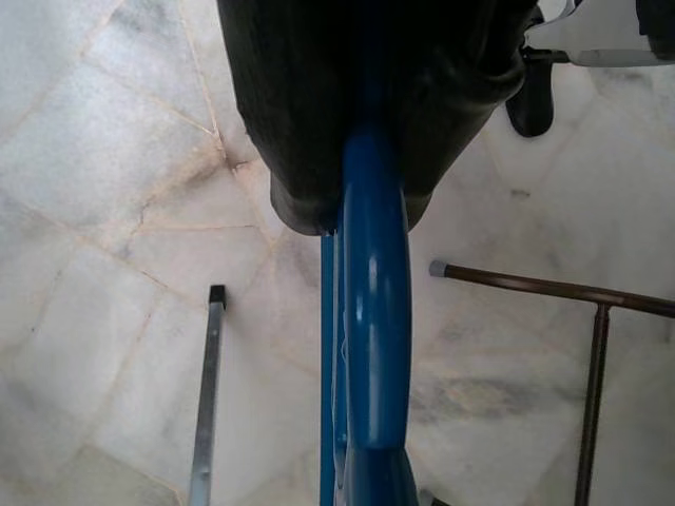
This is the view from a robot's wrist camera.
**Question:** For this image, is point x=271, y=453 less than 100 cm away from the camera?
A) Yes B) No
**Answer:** A

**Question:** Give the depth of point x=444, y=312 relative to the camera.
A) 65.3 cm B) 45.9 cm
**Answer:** A

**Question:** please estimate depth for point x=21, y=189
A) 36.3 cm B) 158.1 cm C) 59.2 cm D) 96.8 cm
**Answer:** C

